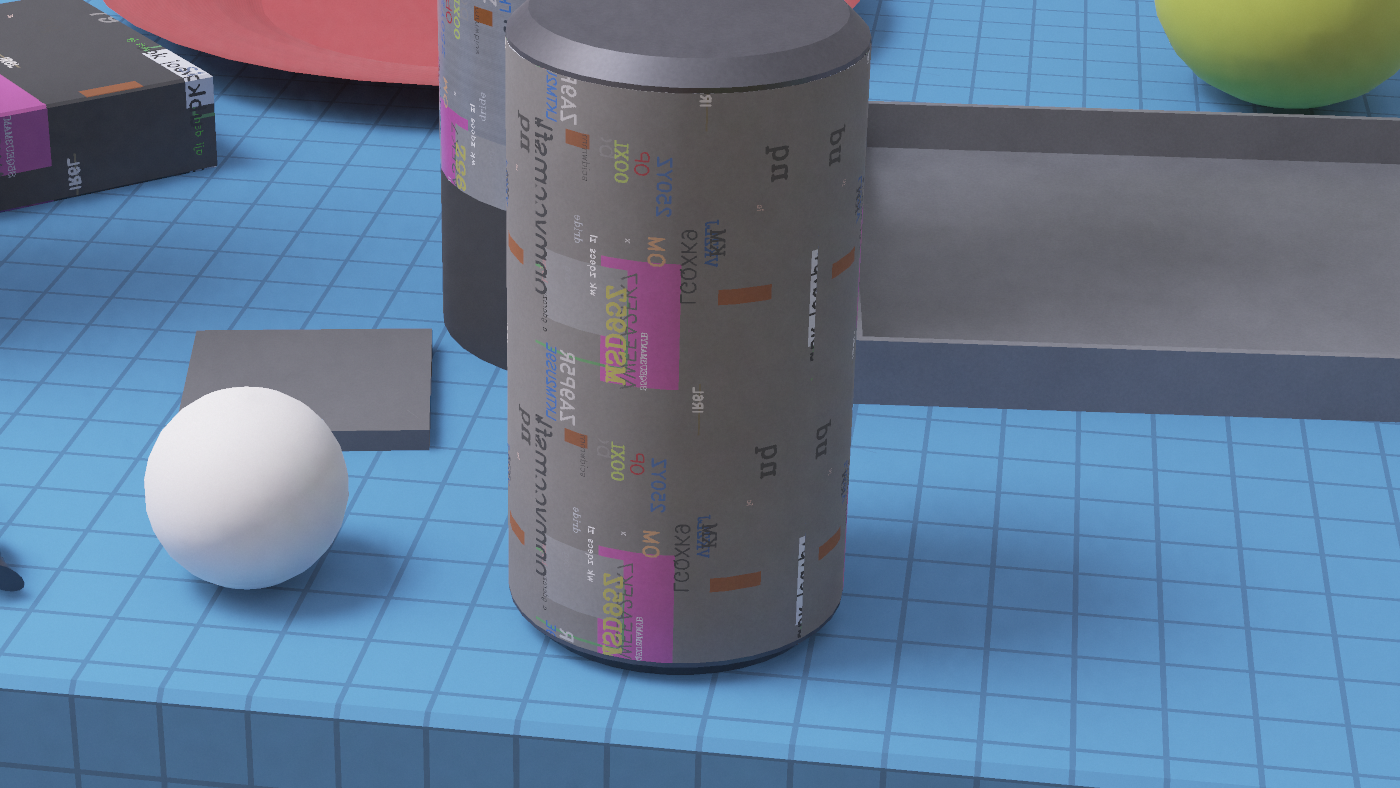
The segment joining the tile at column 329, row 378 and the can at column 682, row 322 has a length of 16 centimetres.
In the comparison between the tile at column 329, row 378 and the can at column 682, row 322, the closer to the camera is the can.
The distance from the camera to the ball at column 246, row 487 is 53 centimetres.
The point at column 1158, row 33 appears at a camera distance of 90 centimetres.
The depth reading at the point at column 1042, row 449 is 62 centimetres.
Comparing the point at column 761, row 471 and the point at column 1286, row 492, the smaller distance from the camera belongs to the point at column 761, row 471.
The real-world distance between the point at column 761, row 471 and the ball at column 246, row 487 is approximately 10 centimetres.
